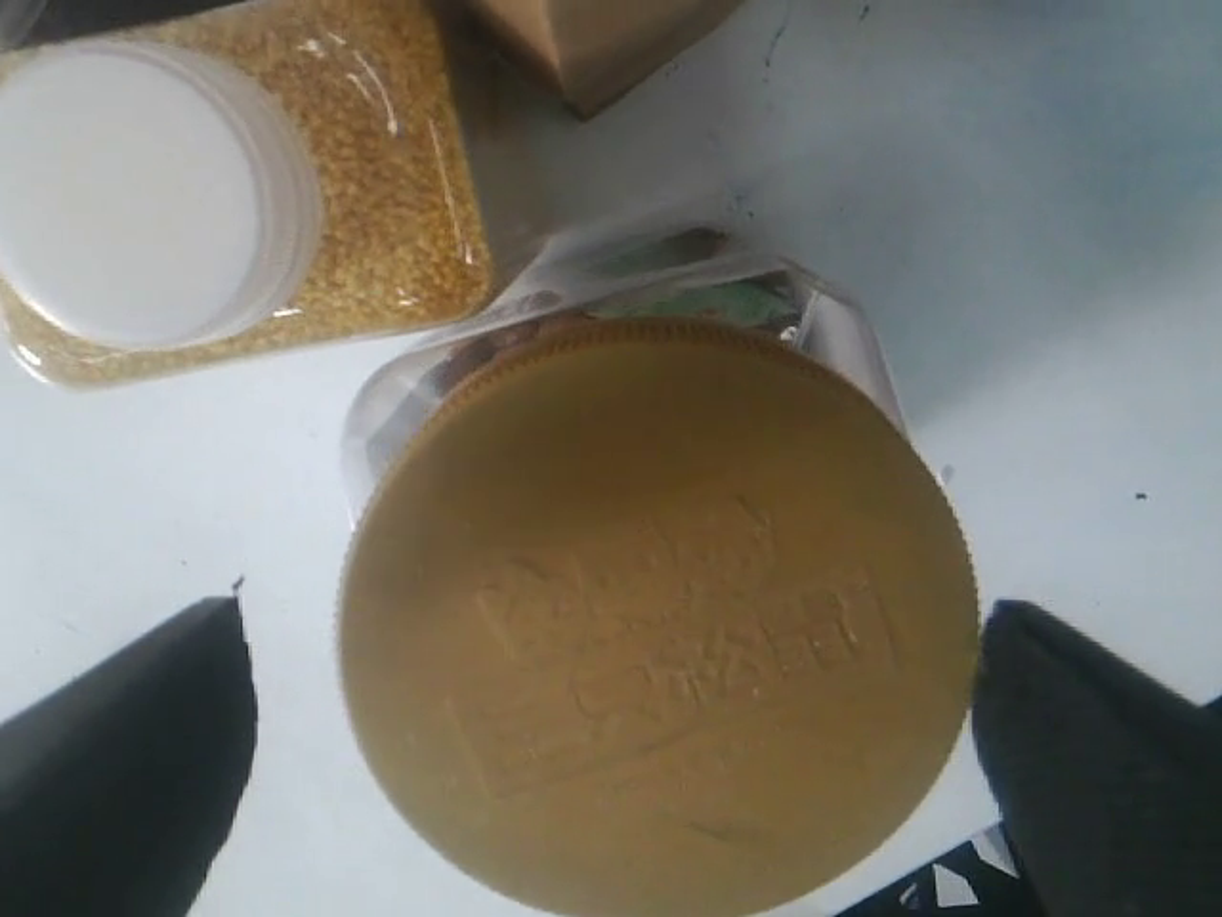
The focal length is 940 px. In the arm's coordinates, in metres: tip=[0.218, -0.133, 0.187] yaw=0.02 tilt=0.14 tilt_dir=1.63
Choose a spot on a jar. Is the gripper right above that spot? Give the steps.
Jar: pixel (260, 176)
Spot straight below the gripper: (619, 603)
Gap right in the picture ~ -0.048 m
Gap up in the picture ~ 0.061 m
Picture right, in the arm's axes = (cos(yaw), sin(yaw)) = (cos(0.02), sin(0.02)) = (1.000, 0.020)
Picture up, in the arm's axes = (-sin(yaw), cos(yaw)) = (-0.020, 1.000)
Move = gap right * picture right + gap up * picture up = -0.048 * (1.000, 0.020) + 0.061 * (-0.020, 1.000) = (-0.049, 0.060) m
Target = tip + move = (0.218, -0.133) + (-0.049, 0.060) = (0.169, -0.073) m
Length of the move = sqrt((-0.049)**2 + 0.060**2) = 0.077 m
Lined up (within 0.02 m)? 0.077 >= 0.02, so no
